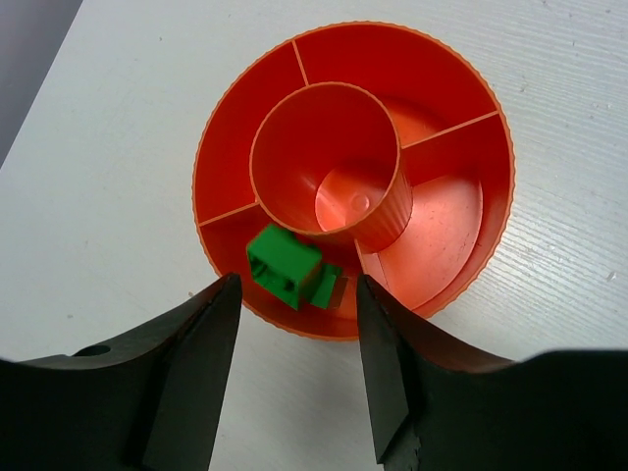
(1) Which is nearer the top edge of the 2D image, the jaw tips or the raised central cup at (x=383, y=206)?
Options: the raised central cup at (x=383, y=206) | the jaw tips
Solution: the raised central cup at (x=383, y=206)
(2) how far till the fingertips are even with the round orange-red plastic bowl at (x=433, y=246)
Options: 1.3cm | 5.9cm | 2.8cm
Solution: 5.9cm
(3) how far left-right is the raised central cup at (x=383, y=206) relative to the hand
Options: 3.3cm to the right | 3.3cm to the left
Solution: 3.3cm to the right
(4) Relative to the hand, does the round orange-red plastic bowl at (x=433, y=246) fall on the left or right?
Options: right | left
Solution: right
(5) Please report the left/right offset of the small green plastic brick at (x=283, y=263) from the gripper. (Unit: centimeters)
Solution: 0.8cm to the left.
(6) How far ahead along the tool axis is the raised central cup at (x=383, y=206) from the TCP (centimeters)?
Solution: 2.3cm.
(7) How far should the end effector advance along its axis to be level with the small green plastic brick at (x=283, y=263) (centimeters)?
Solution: 2.0cm.
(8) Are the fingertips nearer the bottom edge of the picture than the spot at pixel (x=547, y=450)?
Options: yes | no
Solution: no
